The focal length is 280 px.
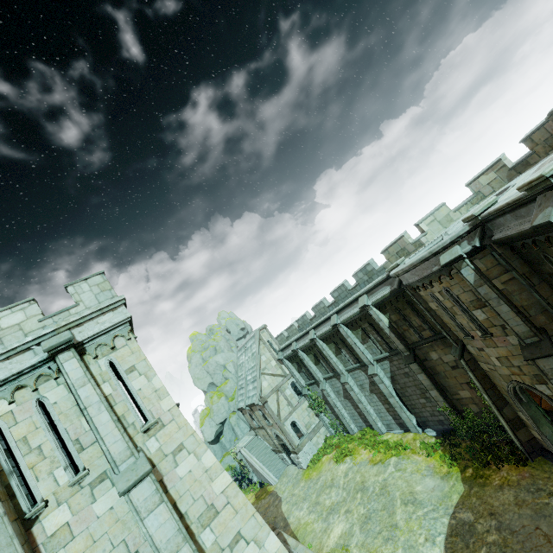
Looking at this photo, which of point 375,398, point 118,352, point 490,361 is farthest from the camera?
point 375,398

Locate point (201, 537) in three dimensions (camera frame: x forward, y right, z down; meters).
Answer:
(7.61, -2.06, 7.19)

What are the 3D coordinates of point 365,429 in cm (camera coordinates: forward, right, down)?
(2380, 770, 1313)

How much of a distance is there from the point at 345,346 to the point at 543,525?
530 inches

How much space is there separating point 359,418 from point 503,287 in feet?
61.7

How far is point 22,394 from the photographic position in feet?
25.6

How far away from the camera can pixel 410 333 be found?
17.5 meters

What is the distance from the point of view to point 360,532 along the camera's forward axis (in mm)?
15008

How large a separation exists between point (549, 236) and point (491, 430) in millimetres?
12925

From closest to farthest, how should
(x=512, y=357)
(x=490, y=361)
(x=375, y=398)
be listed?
(x=512, y=357) → (x=490, y=361) → (x=375, y=398)

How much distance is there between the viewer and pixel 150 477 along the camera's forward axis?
7551 mm

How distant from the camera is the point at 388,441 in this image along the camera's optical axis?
20188 millimetres

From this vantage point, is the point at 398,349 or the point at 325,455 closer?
the point at 398,349

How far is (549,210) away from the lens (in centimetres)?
644

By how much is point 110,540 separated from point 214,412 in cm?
3528

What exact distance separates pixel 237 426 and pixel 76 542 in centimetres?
3496

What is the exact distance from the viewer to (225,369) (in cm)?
4353

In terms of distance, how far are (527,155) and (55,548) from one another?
78.3ft

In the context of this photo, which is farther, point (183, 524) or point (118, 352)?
point (118, 352)

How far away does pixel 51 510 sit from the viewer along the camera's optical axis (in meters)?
6.98

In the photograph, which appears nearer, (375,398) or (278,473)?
(375,398)

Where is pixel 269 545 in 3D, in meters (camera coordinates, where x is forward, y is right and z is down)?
(7.98, -0.21, 7.77)

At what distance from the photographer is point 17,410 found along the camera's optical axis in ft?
25.0
